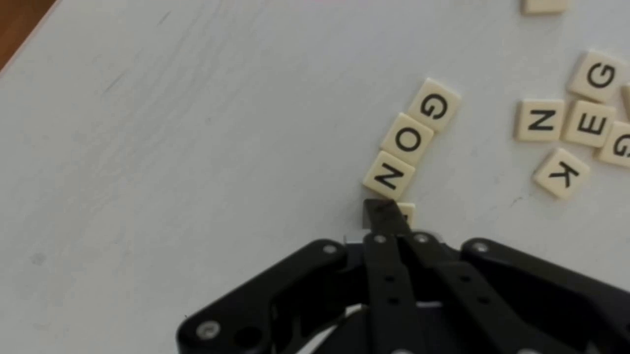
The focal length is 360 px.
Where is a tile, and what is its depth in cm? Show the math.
Position in the image: (436, 102)
Edge pixels: (424, 124), (446, 87)
Apparent size = sqrt((446 - 424)^2 + (124 - 87)^2) = 43 px
Physical size ≈ 1.9 cm
Distance from the camera = focal length * physical size / apparent size = 360 * 1.9 / 43 = 15.9 cm
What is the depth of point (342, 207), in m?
0.17
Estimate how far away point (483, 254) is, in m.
0.12
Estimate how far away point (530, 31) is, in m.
0.16
